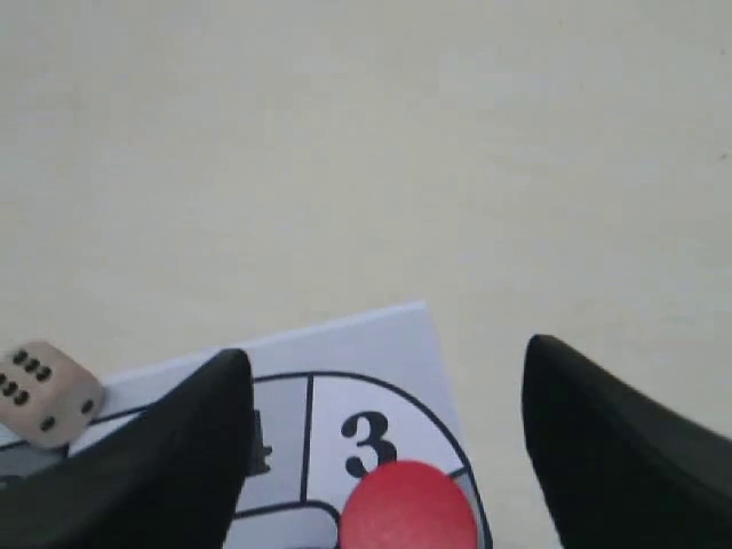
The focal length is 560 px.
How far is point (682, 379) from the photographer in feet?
0.69

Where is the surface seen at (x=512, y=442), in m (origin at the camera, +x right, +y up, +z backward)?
(0.053, -0.067, -0.202)

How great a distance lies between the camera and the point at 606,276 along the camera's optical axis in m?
0.23

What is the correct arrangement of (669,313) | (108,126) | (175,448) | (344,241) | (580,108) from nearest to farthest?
(175,448) < (669,313) < (344,241) < (580,108) < (108,126)

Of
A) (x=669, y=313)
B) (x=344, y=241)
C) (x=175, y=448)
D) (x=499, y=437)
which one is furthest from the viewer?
(x=344, y=241)

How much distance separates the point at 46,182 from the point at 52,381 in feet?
0.46

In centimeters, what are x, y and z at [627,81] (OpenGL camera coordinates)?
(13.8, 9.0, -29.8)

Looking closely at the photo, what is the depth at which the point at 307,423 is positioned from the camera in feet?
0.70

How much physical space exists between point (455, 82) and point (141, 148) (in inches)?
6.87

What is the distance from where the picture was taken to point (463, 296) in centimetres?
23.6

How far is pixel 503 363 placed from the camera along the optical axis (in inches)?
8.60

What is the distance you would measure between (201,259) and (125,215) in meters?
0.05

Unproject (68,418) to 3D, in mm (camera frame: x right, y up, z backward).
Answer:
(-108, -60, -207)

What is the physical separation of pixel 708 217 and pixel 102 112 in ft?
1.04

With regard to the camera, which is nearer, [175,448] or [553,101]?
[175,448]

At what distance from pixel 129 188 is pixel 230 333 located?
0.11 m

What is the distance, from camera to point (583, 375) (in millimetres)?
96

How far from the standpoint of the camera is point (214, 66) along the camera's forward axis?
1.115ft

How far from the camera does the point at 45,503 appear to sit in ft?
0.20

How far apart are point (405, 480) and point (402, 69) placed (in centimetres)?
24.1

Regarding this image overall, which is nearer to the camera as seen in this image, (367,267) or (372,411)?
(372,411)

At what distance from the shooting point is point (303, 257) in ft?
0.83
